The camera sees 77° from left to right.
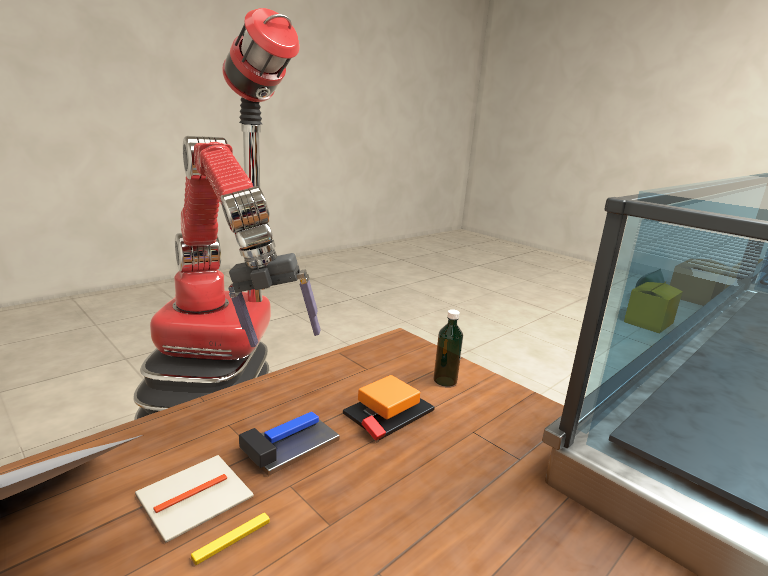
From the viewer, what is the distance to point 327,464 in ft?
3.423

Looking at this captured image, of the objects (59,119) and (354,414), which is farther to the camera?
(59,119)

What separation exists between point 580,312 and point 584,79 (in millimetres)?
2917

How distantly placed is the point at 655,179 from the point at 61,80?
17.703 feet

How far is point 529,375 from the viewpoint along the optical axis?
302.7 cm

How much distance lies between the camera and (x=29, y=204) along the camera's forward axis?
338.6 cm

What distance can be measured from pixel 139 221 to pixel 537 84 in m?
4.695

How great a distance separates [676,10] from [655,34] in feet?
0.811

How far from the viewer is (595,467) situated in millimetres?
948

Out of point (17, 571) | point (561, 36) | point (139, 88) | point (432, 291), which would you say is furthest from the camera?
point (561, 36)

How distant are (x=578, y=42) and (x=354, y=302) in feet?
13.135

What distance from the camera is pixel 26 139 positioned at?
3271mm

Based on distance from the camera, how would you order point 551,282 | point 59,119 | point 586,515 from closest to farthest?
point 586,515 < point 59,119 < point 551,282

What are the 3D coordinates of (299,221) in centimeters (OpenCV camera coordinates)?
(-87.9, -69.2, 502.1)

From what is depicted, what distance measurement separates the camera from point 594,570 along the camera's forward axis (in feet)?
2.746

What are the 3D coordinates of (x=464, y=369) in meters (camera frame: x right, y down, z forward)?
(0.248, 0.251, 1.486)

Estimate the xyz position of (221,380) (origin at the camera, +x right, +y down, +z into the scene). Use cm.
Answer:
(-50.5, 28.7, 149.8)

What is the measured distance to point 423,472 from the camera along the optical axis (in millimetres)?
1040

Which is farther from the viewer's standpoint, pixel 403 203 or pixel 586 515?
pixel 403 203

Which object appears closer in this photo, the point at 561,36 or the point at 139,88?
the point at 139,88

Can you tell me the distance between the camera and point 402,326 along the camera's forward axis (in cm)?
360.6

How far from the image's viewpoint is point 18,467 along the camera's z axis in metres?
0.974

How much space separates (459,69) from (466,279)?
2941 millimetres
